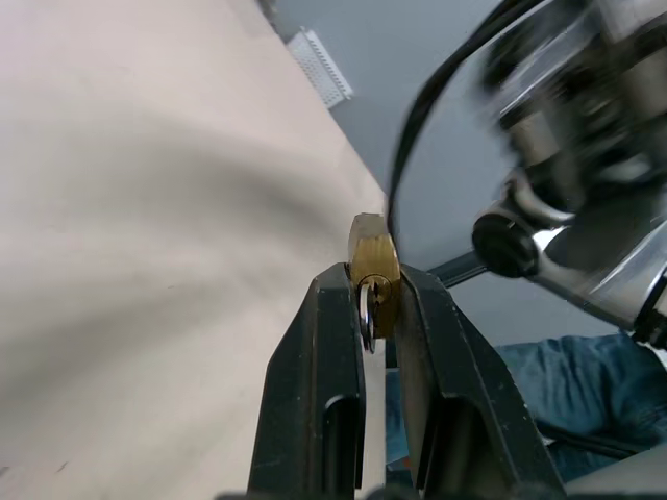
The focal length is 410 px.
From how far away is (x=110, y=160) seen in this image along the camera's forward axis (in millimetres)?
192

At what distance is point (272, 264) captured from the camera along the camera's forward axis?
0.268 meters

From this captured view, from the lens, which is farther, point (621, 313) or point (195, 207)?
point (621, 313)

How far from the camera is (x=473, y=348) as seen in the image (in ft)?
0.222

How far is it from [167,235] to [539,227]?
22.2 cm

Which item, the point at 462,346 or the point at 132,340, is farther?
the point at 132,340

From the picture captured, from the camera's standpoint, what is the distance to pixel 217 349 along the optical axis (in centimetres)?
19.2

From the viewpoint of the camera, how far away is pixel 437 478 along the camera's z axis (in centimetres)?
6.6

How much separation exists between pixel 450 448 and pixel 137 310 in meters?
0.141

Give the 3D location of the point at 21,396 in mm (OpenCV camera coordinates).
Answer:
(-91, 42, 118)

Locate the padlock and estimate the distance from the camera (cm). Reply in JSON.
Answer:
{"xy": [373, 266], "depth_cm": 9.1}

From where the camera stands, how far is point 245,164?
303 mm

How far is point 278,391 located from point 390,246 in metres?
0.042

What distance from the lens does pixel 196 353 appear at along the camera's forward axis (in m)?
0.181

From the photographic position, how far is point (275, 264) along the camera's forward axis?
0.272m

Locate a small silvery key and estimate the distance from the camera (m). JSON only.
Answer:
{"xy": [366, 317], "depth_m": 0.085}

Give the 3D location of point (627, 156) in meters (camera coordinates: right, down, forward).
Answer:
(0.121, -0.039, 0.167)

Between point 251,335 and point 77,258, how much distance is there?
94 millimetres

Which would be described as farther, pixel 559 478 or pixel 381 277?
pixel 381 277
